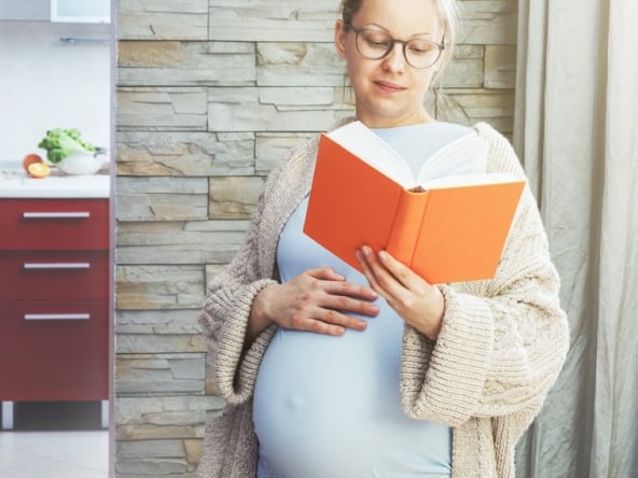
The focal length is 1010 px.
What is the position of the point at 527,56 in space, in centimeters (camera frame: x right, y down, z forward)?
(46, -40, 221)

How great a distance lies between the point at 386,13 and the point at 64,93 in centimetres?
330

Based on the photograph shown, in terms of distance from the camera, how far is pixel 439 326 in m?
1.20

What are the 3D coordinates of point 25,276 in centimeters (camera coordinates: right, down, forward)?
(-111, 14, 378)

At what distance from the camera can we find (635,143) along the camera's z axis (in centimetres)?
194

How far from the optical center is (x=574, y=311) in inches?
84.2

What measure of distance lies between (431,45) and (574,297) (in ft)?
3.15

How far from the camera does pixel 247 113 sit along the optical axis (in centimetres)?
230

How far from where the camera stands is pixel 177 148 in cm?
229

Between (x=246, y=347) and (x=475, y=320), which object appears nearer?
(x=475, y=320)

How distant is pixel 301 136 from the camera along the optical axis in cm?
232

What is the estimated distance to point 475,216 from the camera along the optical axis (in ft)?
3.66

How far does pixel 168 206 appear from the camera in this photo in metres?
2.32

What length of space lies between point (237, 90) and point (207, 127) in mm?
108

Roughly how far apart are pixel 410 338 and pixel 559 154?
3.38 ft

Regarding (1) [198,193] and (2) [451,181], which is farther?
(1) [198,193]

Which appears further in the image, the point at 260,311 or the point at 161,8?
the point at 161,8

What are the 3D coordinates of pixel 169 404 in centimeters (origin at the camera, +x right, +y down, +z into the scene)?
(-35, 39, 237)

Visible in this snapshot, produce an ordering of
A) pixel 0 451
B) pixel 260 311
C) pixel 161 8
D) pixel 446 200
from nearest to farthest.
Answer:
pixel 446 200 → pixel 260 311 → pixel 161 8 → pixel 0 451

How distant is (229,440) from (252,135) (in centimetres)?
97

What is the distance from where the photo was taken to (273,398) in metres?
1.35

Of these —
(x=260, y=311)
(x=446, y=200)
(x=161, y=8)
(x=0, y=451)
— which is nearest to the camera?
(x=446, y=200)

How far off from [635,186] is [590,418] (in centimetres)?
52
